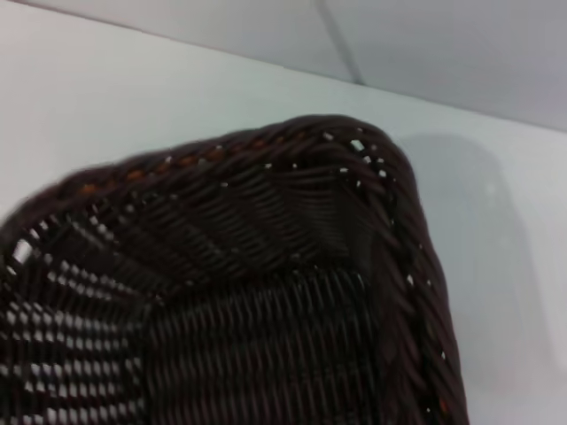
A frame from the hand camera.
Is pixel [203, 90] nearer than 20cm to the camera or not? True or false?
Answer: False
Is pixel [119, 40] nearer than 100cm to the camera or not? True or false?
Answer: True
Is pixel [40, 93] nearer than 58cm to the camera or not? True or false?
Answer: True
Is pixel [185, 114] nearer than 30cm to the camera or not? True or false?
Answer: False
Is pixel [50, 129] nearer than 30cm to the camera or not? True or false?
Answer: False
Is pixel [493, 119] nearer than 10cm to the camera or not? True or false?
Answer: False
